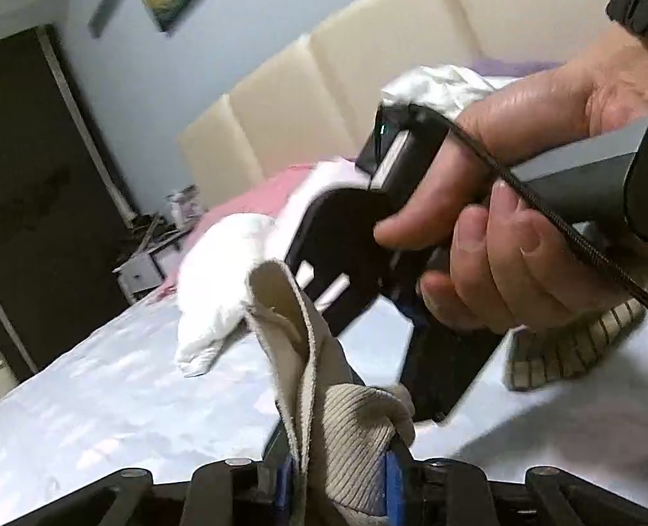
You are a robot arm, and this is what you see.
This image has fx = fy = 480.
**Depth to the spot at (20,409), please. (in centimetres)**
around 87.6 centimetres

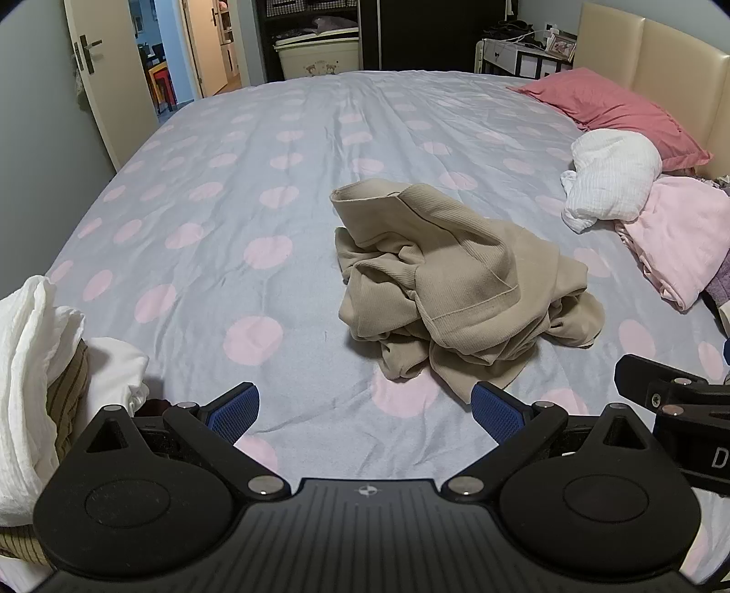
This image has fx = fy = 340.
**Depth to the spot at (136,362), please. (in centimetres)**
around 27.2 centimetres

